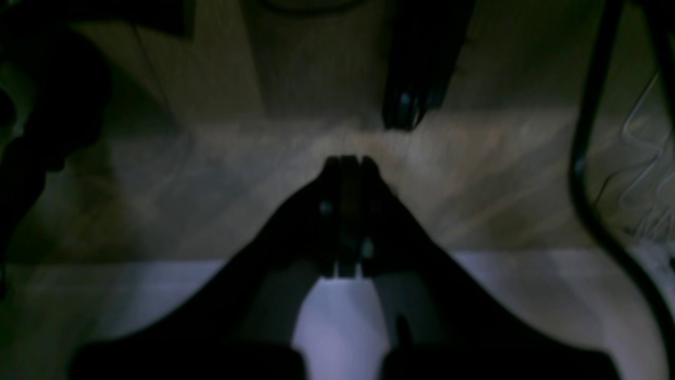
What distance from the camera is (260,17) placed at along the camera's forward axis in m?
0.124

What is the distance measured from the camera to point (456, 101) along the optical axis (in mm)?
155
